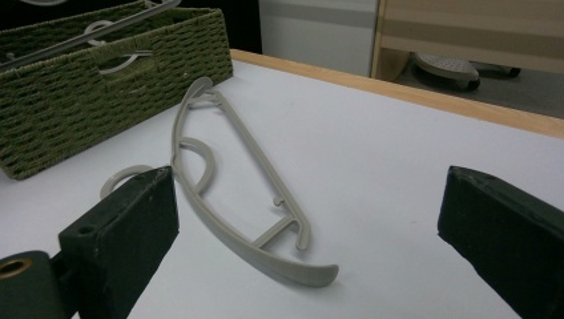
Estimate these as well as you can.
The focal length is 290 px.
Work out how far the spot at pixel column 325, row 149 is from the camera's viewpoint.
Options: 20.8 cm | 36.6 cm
36.6 cm
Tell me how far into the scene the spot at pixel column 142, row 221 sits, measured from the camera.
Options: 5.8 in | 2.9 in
2.9 in
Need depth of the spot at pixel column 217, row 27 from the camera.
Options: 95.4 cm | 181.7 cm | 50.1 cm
50.1 cm
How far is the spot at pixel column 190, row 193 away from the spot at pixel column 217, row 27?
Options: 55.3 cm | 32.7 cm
32.7 cm
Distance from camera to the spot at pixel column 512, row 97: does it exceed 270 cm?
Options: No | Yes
No
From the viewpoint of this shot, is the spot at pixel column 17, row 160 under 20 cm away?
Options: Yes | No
No
